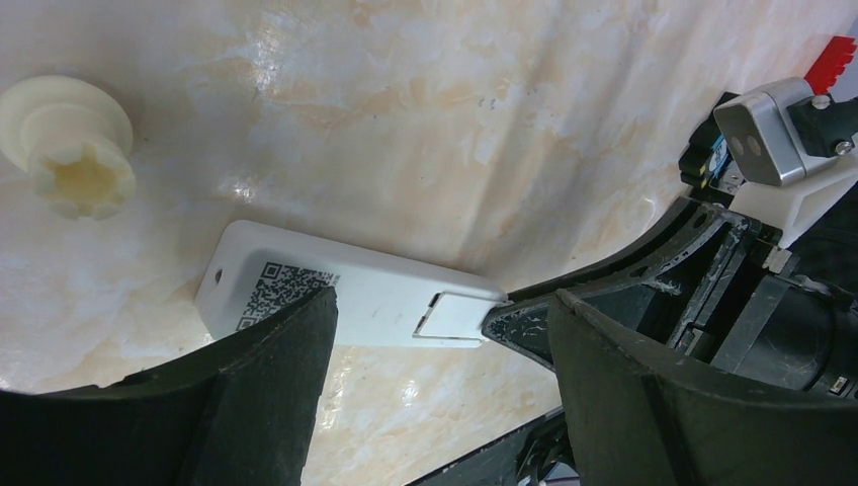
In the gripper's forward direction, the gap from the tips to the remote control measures 1.1 cm.
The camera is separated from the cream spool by 7.5 cm.
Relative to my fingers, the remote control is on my left.
